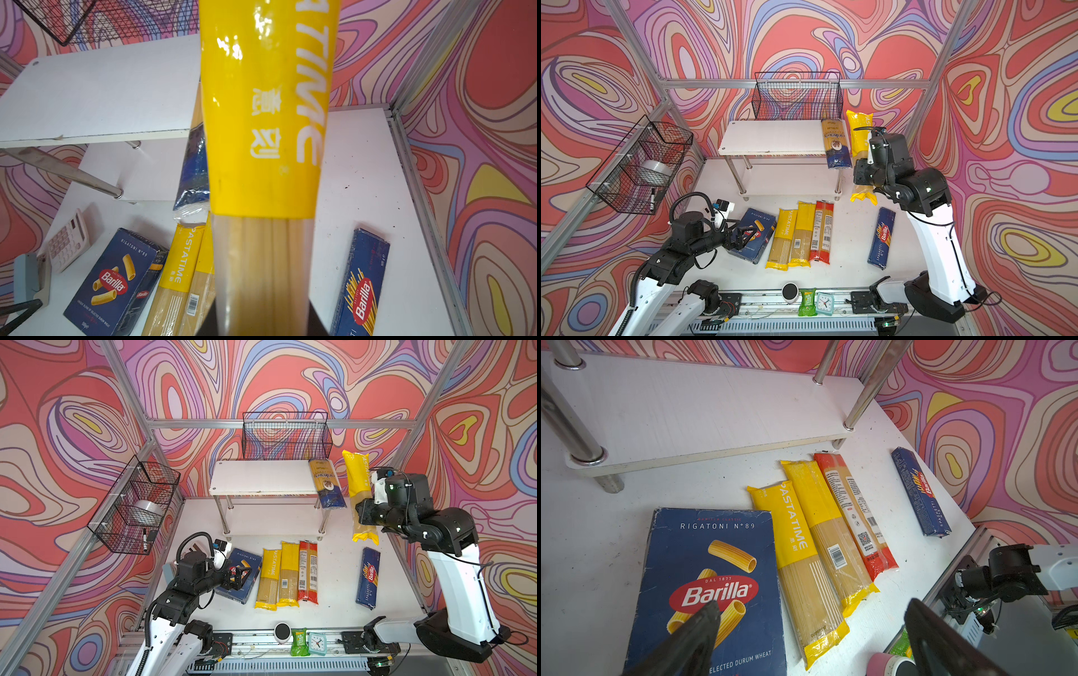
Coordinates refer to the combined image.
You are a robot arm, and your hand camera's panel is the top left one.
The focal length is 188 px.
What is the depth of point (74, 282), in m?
0.534
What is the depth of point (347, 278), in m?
0.412
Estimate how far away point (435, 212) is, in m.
0.494
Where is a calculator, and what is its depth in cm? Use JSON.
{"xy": [68, 241], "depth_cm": 56.5}
